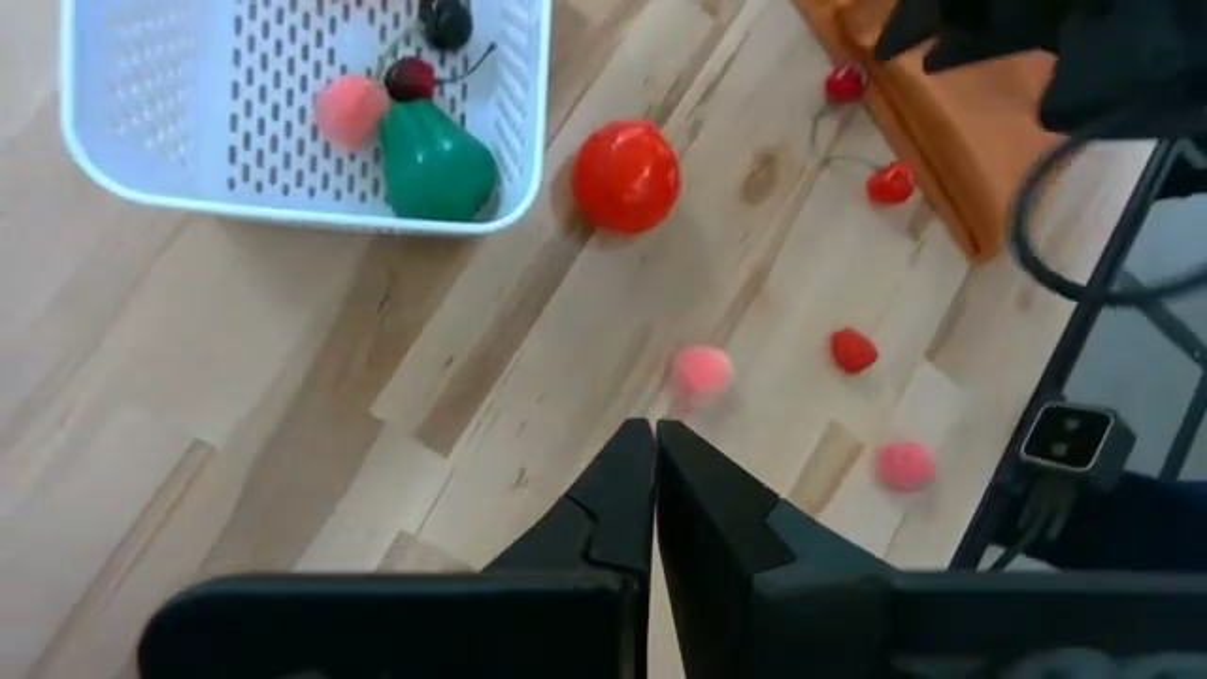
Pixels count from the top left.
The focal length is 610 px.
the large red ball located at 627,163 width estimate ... 5 centimetres
